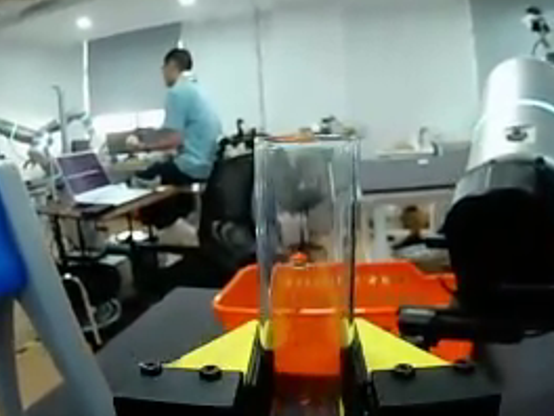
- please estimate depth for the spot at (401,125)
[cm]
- 492.4cm.
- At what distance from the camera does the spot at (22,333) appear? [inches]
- 88.3in.
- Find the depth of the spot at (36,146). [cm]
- 244.5cm.
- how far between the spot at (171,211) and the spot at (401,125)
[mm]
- 3226mm.
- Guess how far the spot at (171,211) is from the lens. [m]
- 2.652m.
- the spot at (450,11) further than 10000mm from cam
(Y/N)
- N.
